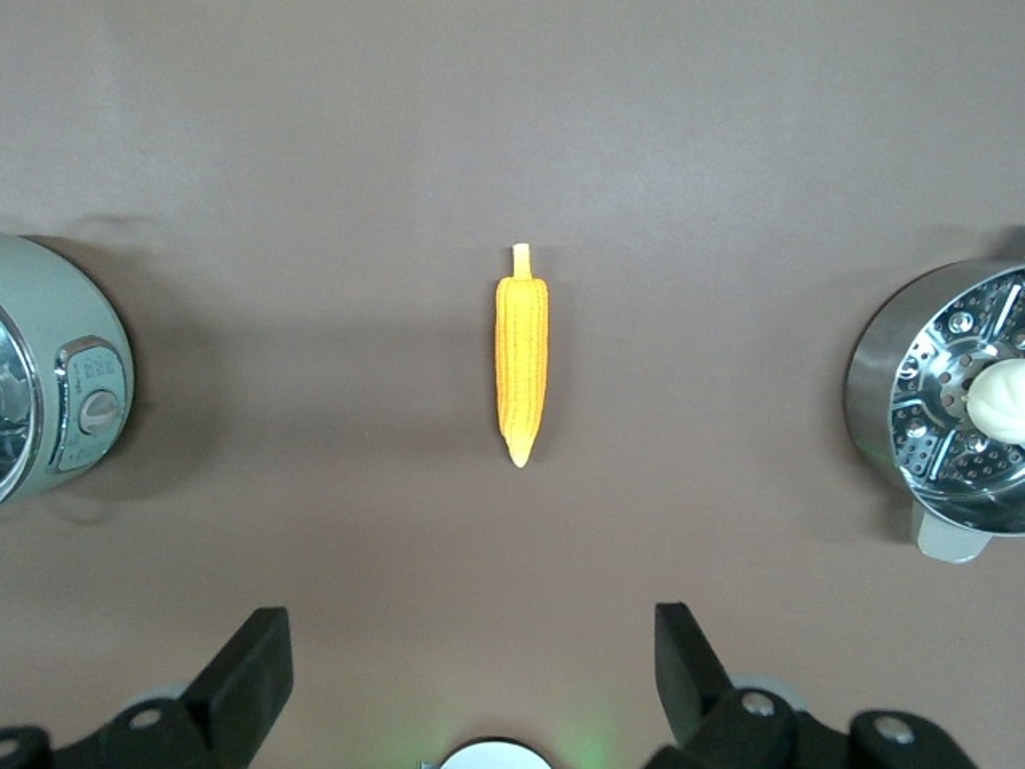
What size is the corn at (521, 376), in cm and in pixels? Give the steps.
Real span ≈ 21.0 cm
Opposite edges: (521, 244), (521, 467)
Span in the image = 467 - 244 = 223 px
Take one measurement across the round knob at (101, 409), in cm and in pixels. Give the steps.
Real span ≈ 4.2 cm
Opposite edges: (82, 429), (116, 395)
Span in the image = √((116 - 82)² + (429 - 395)²) = 48 px
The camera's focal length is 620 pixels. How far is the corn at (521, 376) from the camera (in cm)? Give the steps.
Distance from the camera = focal length · real span / span in the image = 620 · 21.0 / 223 = 58.4 cm
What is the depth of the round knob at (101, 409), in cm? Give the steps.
Distance from the camera = focal length · real span / span in the image = 620 · 4.2 / 48 = 54.2 cm
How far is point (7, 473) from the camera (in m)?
0.512
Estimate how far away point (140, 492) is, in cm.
66.0
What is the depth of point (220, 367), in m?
0.622
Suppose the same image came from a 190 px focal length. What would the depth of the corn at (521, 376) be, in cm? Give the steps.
Distance from the camera = focal length · real span / span in the image = 190 · 21.0 / 223 = 17.9 cm
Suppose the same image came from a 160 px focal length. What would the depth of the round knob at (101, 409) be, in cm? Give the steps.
Distance from the camera = focal length · real span / span in the image = 160 · 4.2 / 48 = 14.0 cm
